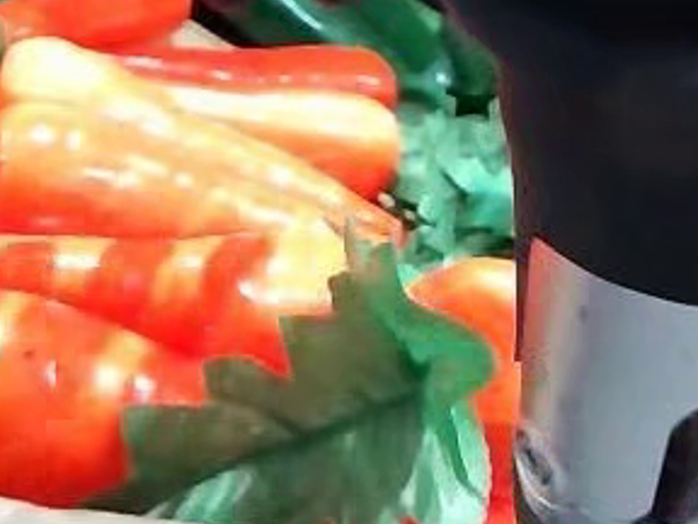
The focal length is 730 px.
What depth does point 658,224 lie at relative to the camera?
0.204ft

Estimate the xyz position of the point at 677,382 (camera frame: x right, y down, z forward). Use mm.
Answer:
(30, 11, 71)

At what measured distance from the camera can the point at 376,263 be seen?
0.109 metres

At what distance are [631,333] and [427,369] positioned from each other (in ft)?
0.153

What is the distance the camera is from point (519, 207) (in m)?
0.072

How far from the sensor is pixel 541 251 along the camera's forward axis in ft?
0.233

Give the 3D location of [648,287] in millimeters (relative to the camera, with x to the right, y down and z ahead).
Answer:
(26, 2, 66)

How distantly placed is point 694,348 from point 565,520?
0.026 meters

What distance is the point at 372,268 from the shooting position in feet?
0.356

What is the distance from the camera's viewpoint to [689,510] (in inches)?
3.15

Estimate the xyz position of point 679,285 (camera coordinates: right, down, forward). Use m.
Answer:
(0.028, 0.002, 0.065)

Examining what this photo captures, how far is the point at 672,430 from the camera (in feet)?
0.244

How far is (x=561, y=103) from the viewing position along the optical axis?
59 mm

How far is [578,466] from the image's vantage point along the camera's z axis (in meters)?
0.080
